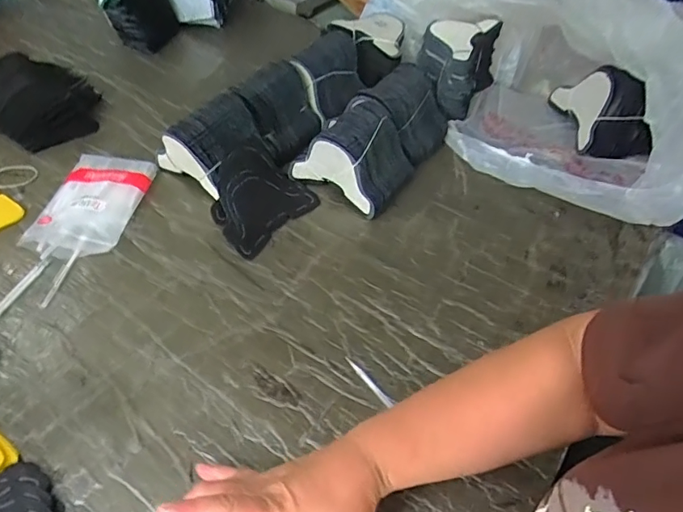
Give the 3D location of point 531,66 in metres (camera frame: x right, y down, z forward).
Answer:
(0.315, -0.317, 0.859)

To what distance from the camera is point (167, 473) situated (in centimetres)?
41.4

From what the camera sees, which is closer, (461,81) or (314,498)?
(314,498)

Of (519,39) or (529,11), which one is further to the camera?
(519,39)

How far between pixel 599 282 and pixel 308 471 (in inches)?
15.92

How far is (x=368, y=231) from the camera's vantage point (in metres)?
0.62

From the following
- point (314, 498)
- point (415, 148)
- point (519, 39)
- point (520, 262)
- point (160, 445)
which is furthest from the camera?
point (519, 39)

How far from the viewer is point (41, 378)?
0.46 m

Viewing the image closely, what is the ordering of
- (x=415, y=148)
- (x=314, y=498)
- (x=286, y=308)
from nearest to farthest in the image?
(x=314, y=498)
(x=286, y=308)
(x=415, y=148)

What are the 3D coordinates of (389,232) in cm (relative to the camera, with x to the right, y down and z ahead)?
(5.7, -2.8, 61.2)

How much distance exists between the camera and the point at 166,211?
0.62 metres

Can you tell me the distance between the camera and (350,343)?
50.9cm

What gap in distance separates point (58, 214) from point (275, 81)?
32.7cm

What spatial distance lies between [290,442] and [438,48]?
569 millimetres

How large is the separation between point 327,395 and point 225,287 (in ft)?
0.55

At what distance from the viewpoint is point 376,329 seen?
0.52 m

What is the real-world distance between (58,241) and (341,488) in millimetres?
425

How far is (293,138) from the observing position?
0.69 metres

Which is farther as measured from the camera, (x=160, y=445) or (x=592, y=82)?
(x=592, y=82)

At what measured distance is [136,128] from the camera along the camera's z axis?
0.72 meters

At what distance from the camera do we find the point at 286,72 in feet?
2.22

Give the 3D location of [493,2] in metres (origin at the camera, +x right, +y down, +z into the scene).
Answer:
(0.205, -0.345, 0.694)

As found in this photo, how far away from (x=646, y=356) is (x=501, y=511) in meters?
0.19
